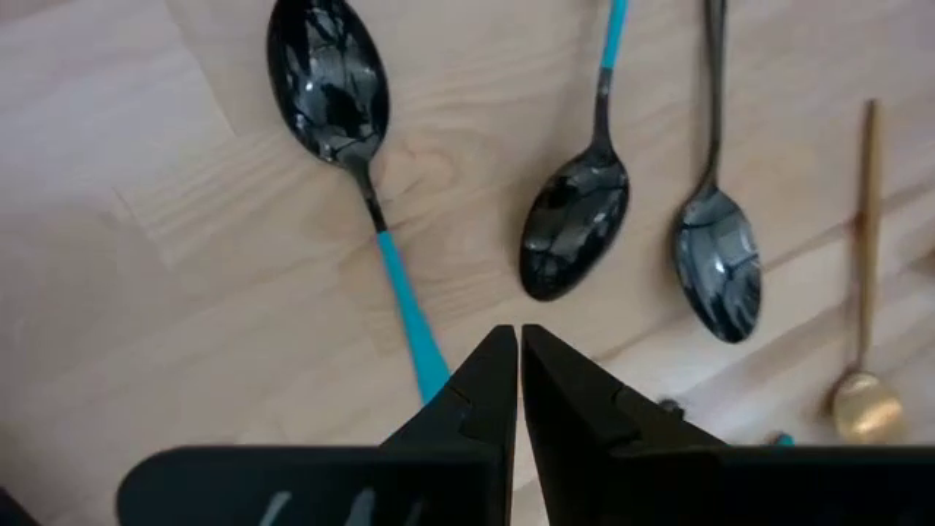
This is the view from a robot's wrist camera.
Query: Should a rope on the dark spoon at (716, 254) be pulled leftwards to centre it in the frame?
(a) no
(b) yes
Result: (b) yes
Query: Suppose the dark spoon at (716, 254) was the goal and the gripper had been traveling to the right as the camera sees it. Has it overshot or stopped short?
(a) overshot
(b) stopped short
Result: (b) stopped short
